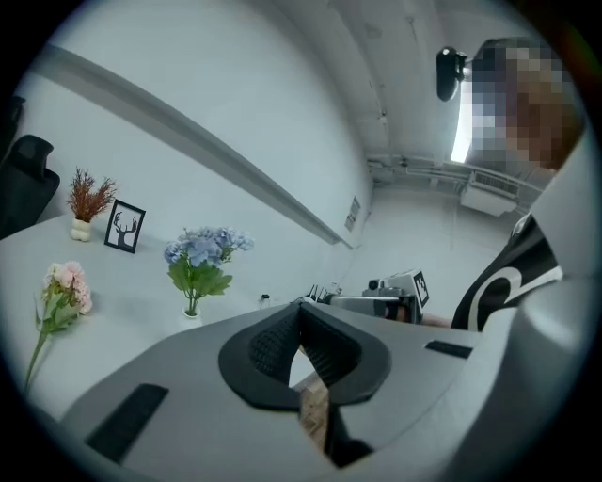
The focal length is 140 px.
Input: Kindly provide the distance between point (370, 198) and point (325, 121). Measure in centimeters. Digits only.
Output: 192.2
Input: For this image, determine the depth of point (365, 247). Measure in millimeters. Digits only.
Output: 2596
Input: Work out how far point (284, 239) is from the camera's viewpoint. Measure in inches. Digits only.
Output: 58.3
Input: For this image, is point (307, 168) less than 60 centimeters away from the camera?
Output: No
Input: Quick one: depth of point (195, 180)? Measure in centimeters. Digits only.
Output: 75.9
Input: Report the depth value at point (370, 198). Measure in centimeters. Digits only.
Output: 270.3
